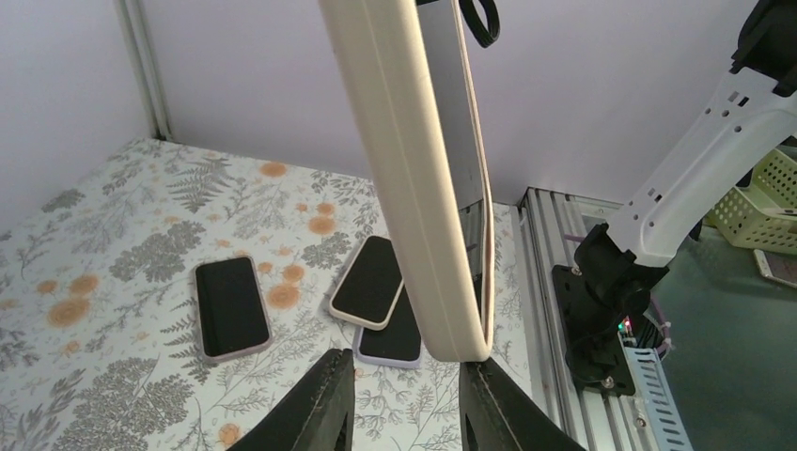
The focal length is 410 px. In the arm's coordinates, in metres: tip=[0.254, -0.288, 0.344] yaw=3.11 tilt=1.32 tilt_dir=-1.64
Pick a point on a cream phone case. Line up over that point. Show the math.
Cream phone case: at (372, 25)
Spot straight below the gripper: (408, 371)
Error right in the image ≈ -0.013 m
Error up in the image ≈ 0.005 m
Image right, in the arm's axes = (cos(yaw), sin(yaw)) = (cos(3.11), sin(3.11)) = (-1.000, 0.032)
Image up, in the arm's axes = (-sin(yaw), cos(yaw)) = (-0.032, -1.000)
Move = error right · image right + error up · image up = -0.013 · (-1.000, 0.032) + 0.005 · (-0.032, -1.000) = (0.013, -0.005) m
Goal = tip + move = (0.254, -0.288) + (0.013, -0.005) = (0.267, -0.293) m
Length of the move = √(0.013² + (-0.005)²) = 0.014 m
Lined up before moving (within 0.02 m)? 0.014 < 0.02, so yes
